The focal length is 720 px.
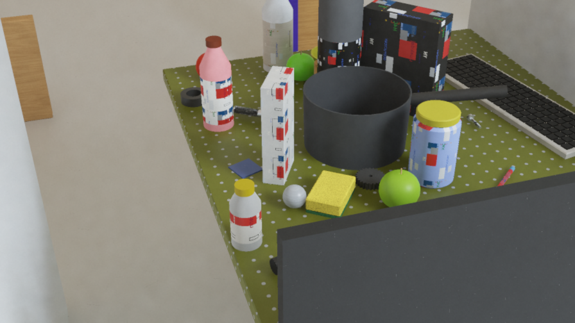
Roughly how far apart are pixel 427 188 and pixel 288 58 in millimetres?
529

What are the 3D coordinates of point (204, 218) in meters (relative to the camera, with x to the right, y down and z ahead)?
(-0.265, 0.181, 2.313)

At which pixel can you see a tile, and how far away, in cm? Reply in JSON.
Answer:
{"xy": [245, 168], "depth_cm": 131.6}

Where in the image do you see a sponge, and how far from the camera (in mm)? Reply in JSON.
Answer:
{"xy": [330, 195], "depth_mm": 1201}

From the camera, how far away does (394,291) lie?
0.829 m

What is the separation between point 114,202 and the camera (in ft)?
7.825

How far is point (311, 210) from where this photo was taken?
120.4 centimetres

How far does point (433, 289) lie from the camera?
848 mm

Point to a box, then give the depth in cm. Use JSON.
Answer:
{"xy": [277, 124], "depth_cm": 121.0}

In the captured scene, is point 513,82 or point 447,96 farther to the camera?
point 513,82

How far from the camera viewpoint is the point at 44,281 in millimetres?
1497

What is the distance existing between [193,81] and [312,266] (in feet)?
3.057

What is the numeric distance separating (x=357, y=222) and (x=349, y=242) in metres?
0.023

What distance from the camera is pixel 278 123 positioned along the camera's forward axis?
1209mm

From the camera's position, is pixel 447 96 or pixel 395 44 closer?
pixel 447 96

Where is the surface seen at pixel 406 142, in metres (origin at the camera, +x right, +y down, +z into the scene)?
(0.229, -0.036, 1.397)

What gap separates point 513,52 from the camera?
1703 millimetres

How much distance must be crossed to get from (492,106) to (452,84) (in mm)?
131

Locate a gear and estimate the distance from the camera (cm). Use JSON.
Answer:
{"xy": [369, 178], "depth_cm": 127.1}

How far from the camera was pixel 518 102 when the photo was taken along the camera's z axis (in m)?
1.497

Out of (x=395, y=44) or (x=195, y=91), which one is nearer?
(x=395, y=44)
